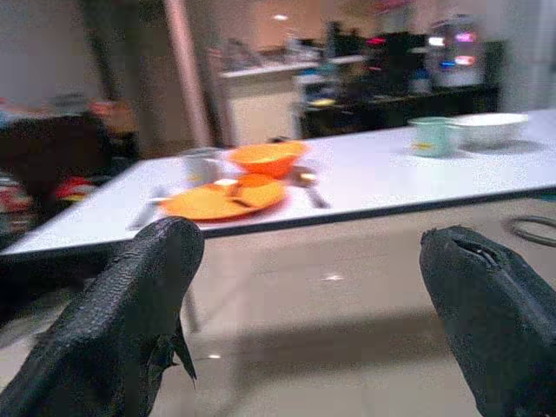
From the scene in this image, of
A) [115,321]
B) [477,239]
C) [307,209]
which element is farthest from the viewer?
[307,209]

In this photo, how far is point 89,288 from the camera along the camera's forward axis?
6.5cm

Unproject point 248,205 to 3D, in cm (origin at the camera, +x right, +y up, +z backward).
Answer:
(-5.4, 0.6, -59.0)

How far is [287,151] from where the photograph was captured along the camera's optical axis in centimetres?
81.7

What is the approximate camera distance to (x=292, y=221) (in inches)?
20.84

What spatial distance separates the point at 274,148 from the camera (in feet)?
2.758

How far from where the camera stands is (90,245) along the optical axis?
0.525 meters

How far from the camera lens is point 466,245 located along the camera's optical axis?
81mm

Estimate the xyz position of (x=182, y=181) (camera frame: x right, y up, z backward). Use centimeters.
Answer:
(-22.5, 6.4, -81.1)

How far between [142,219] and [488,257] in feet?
1.927

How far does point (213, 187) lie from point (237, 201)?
10.5 cm

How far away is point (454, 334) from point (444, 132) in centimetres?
78.0

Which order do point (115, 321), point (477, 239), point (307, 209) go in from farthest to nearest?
point (307, 209), point (477, 239), point (115, 321)

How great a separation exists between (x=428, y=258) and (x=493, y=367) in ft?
0.110

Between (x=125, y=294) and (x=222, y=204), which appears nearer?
(x=125, y=294)

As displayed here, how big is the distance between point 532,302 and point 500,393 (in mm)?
18

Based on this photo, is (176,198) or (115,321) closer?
(115,321)

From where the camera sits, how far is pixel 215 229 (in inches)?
20.51

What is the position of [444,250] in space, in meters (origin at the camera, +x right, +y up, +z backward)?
(0.041, -0.010, -0.088)

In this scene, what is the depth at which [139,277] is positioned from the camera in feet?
0.220

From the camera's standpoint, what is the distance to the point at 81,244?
1.736 feet

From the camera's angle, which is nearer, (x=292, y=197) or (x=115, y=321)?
(x=115, y=321)
